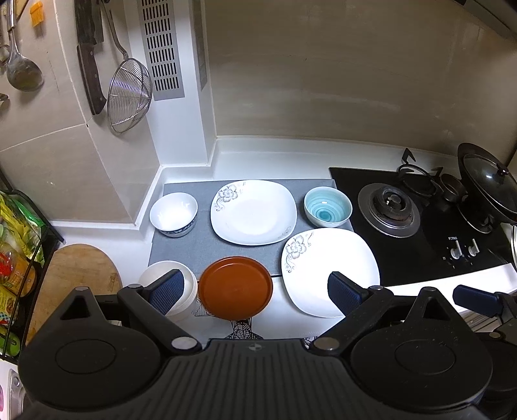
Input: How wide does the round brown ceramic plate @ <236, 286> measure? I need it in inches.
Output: It's about 5.9 inches across.
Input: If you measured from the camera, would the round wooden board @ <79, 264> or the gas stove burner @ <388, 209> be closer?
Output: That's the round wooden board.
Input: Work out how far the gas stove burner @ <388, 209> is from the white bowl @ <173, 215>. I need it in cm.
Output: The distance is about 54.0 centimeters.
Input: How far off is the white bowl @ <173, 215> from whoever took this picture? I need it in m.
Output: Somewhere near 0.537 meters.
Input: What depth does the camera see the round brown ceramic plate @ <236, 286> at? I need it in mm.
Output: It's 475 millimeters away.
